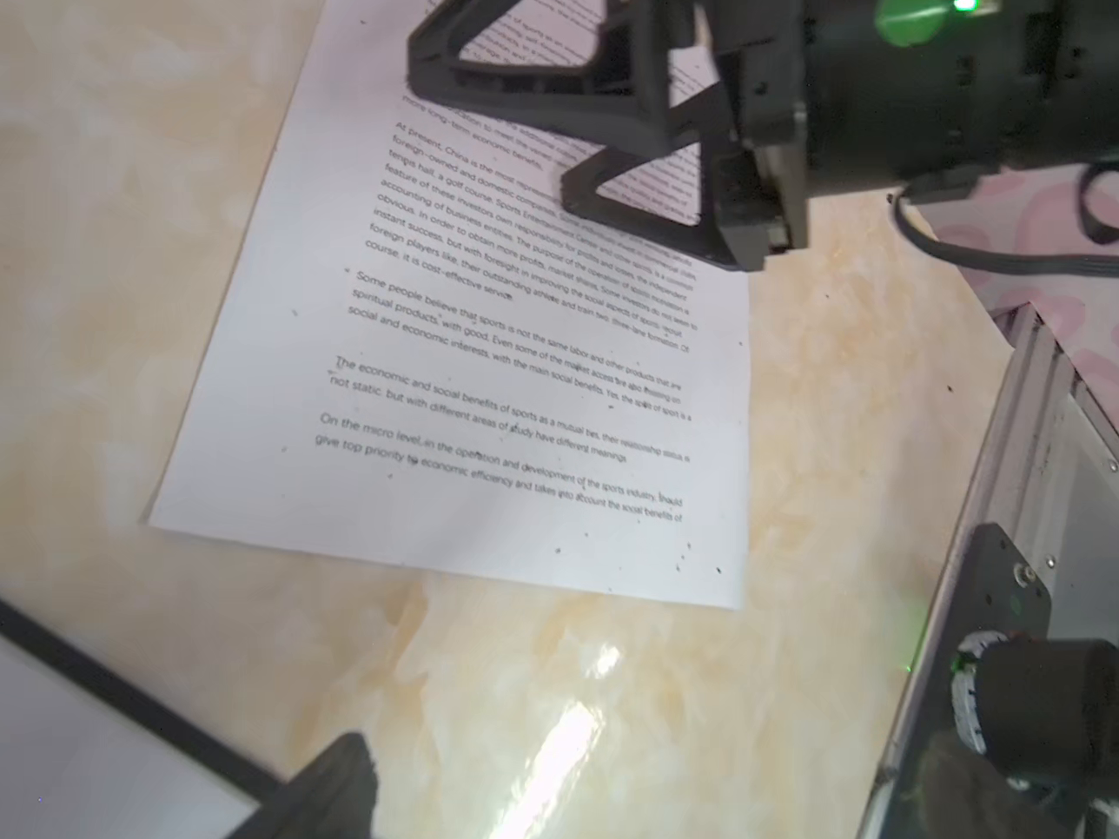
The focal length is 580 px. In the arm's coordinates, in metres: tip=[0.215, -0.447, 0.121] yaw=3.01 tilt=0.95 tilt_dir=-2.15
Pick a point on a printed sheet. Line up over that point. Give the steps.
Printed sheet: pixel (506, 384)
Going straight down, the gripper lands at: (449, 722)
Error right in the picture ≈ 0.009 m
Error up in the picture ≈ 0.112 m
Picture right, in the arm's axes = (cos(yaw), sin(yaw)) = (cos(3.01), sin(3.01)) = (-0.991, 0.131)
Picture up, in the arm's axes = (-sin(yaw), cos(yaw)) = (-0.131, -0.991)
Move = error right · picture right + error up · picture up = 0.009 · (-0.991, 0.131) + 0.112 · (-0.131, -0.991) = (-0.024, -0.110) m
Target = tip + move = (0.215, -0.447) + (-0.024, -0.110) = (0.191, -0.557) m
Distance to move = √((-0.024)² + (-0.110)²) = 0.113 m
Lined up to begin with (within 0.02 m)? 0.113 ≥ 0.02, so no
